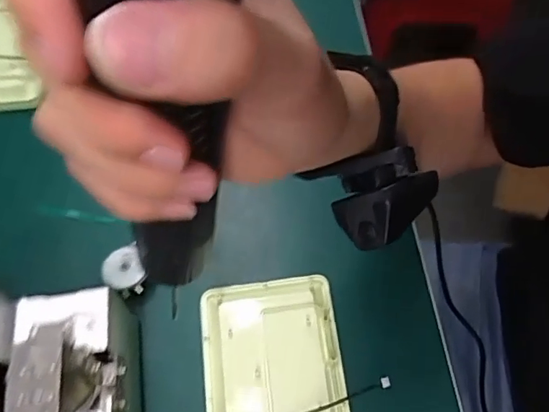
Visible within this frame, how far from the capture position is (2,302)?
1.072 ft

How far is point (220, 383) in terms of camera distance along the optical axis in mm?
367

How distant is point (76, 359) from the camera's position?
1.014 ft

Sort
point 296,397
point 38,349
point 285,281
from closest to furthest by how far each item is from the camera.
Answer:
point 38,349, point 296,397, point 285,281

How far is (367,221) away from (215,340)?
0.19 metres

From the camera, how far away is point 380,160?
0.804ft

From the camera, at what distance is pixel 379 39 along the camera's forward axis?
3.425 ft

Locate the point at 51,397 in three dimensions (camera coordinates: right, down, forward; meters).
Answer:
(-0.117, 0.102, 0.286)

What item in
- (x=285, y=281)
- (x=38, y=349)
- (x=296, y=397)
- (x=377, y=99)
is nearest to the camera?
(x=377, y=99)

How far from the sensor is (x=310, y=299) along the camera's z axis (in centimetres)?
38.8

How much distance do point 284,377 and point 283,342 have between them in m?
0.02

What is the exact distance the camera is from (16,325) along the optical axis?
1.060 feet

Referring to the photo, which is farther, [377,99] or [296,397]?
[296,397]

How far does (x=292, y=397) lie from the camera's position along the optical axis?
0.36 m

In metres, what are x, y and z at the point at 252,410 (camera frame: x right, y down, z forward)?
(-0.014, 0.142, 0.356)

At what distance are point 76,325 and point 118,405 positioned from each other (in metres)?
0.06

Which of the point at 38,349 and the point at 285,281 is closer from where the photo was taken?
the point at 38,349

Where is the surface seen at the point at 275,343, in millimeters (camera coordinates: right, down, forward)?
(2, 101, 374)

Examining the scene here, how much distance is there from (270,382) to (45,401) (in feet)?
0.47

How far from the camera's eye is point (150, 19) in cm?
11.8

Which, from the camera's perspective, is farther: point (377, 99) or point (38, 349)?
point (38, 349)

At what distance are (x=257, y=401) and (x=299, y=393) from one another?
2.9 centimetres

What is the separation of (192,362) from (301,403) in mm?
93
